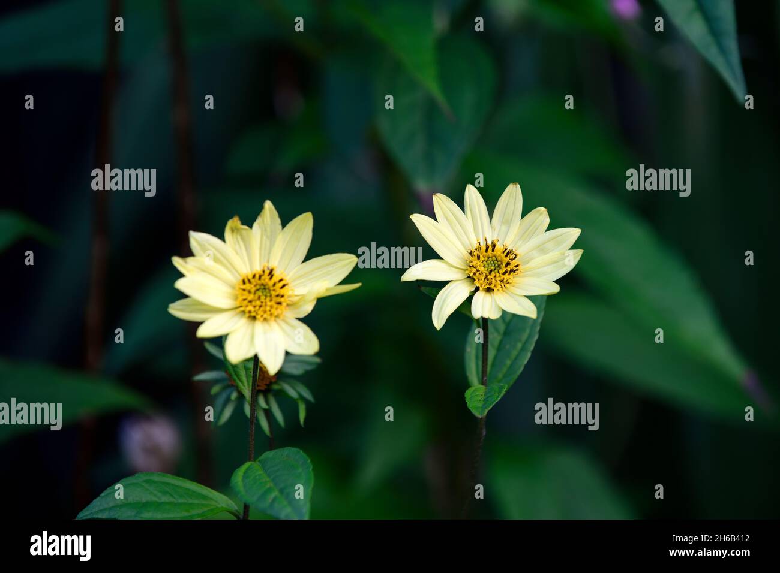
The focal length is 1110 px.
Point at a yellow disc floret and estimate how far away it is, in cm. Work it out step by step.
Pixel: (263, 294)
Edge pixels: (236, 298), (289, 288)
Size in pixels = sqrt((289 - 236)^2 + (298 - 288)^2) = 54 px
Actual size: about 1.9 cm
Depth = focal length * actual size / size in pixels = 1110 * 1.9 / 54 = 39.1 cm
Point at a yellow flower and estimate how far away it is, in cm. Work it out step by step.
Pixel: (258, 287)
Edge pixels: (168, 307), (351, 268)
Size in pixels = sqrt((351 - 168)^2 + (307 - 268)^2) = 187 px
Actual size: about 6.5 cm
Depth = focal length * actual size / size in pixels = 1110 * 6.5 / 187 = 38.6 cm
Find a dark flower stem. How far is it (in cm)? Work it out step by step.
Pixel: (251, 418)
Edge pixels: (246, 518), (256, 354)
Size in pixels = sqrt((256 - 246)^2 + (518 - 354)^2) = 164 px
Actual size: about 5.5 cm
Depth = focal length * actual size / size in pixels = 1110 * 5.5 / 164 = 37.2 cm
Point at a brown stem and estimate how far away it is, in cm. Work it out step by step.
Pixel: (478, 427)
Edge pixels: (464, 518), (486, 318)
Size in pixels = sqrt((486 - 464)^2 + (518 - 318)^2) = 201 px
Actual size: about 6.9 cm
Depth = focal length * actual size / size in pixels = 1110 * 6.9 / 201 = 38.1 cm
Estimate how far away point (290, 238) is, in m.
0.387
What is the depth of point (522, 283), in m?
0.391
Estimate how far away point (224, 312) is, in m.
0.383
